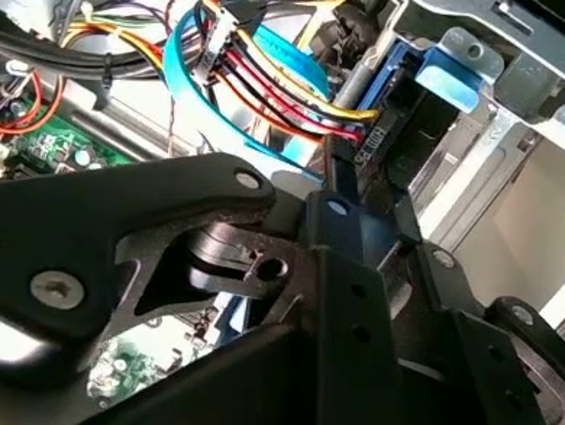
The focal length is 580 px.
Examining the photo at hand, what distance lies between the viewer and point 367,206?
0.475ft

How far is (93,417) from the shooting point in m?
0.067

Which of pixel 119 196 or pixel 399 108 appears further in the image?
pixel 399 108

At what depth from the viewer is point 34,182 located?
0.086 m

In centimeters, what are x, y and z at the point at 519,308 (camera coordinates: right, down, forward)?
(5.1, 2.1, 11.9)

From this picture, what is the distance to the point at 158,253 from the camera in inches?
3.79

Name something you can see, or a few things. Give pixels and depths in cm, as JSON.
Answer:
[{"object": "disk", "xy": [400, 132], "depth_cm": 15.6}]

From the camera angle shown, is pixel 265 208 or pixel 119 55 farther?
pixel 119 55

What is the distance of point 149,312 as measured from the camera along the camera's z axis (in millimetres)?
109

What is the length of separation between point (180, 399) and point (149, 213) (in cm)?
3.1

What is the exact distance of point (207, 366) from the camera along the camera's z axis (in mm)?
77

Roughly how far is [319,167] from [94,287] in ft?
0.270

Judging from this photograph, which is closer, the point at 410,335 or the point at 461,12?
the point at 410,335

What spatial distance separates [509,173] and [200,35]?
0.210 meters

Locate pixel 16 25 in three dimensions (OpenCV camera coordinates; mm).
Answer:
(-108, -76, 242)

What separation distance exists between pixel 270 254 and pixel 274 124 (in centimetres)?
5.7

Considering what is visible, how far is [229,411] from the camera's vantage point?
0.071 metres

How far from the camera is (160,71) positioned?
24.9 centimetres
